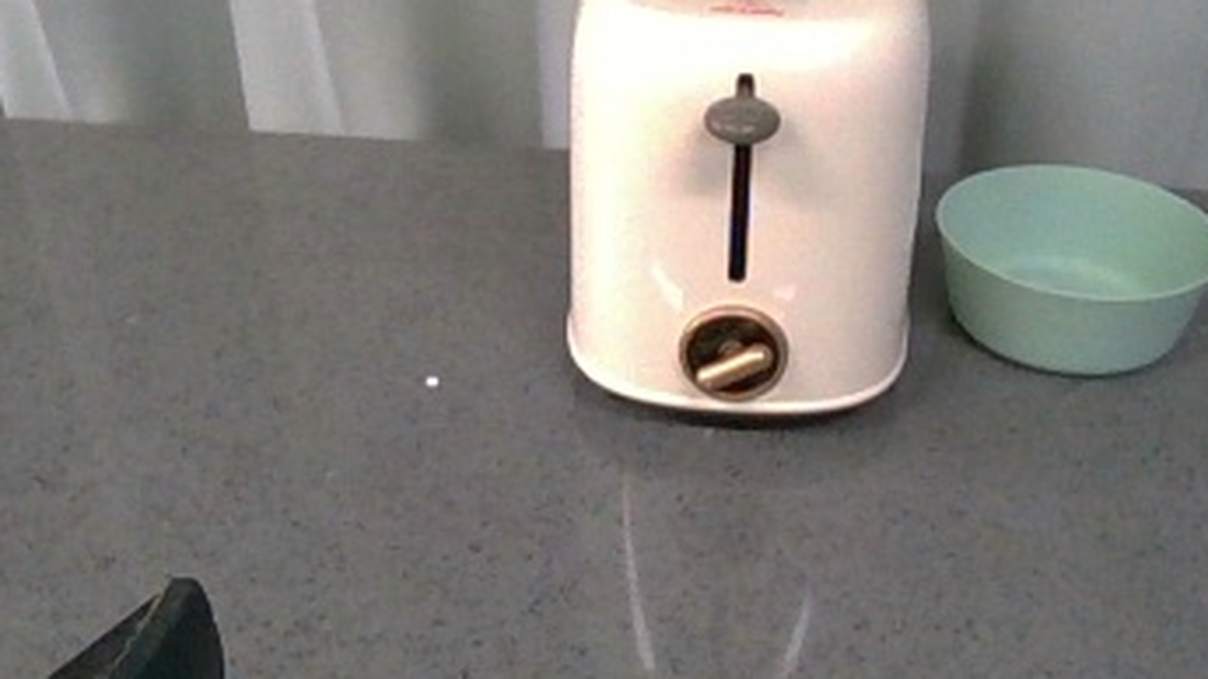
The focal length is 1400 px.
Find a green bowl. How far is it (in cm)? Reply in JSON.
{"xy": [1136, 257], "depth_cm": 62.9}
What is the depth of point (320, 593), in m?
0.463
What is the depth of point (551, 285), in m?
0.645
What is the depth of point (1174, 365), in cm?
58.6
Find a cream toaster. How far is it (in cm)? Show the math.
Position in the image: (747, 113)
Opposite edges: (571, 141), (918, 145)
Apparent size = sqrt((918 - 571)^2 + (145 - 141)^2) = 347 px
True size ≈ 12.1 cm
Depth = focal length * true size / apparent size = 1400 * 12.1 / 347 = 48.8 cm
